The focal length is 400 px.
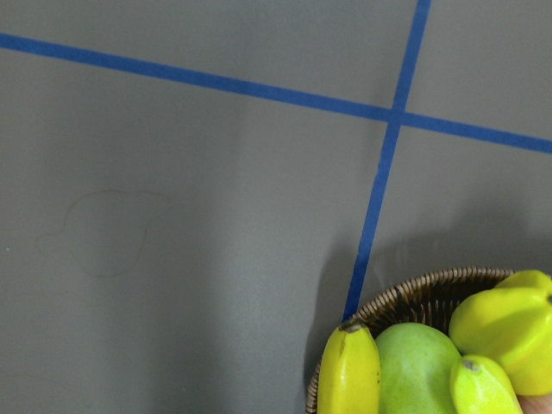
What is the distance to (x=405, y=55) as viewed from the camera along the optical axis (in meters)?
0.293

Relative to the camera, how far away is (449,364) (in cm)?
25.8

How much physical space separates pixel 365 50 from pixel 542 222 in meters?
0.195

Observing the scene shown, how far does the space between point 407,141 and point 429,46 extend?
0.070 metres

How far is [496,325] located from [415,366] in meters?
0.056

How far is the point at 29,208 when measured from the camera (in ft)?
0.983

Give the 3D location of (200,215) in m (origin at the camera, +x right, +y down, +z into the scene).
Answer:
(-0.058, 0.007, 0.305)

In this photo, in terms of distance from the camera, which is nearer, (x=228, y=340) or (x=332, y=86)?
(x=332, y=86)

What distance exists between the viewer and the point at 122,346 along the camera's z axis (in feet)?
1.039

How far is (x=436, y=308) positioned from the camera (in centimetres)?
30.1

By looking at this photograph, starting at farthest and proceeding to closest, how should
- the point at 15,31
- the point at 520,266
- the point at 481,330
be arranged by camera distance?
the point at 520,266
the point at 15,31
the point at 481,330

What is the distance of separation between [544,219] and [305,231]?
190mm

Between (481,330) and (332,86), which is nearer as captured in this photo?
(481,330)

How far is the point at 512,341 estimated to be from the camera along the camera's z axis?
0.231 m

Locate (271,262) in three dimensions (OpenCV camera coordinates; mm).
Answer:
(-4, 45, 311)

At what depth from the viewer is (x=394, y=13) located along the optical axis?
289 millimetres

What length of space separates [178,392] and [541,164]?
339mm

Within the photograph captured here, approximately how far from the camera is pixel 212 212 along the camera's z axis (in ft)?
1.000

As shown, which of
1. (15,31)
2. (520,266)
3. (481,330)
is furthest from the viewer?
(520,266)

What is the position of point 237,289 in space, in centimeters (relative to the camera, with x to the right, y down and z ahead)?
(-3.0, 6.6, 31.3)

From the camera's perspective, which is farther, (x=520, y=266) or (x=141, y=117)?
(x=520, y=266)

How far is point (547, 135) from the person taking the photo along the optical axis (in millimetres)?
305

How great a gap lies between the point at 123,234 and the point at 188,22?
0.536ft
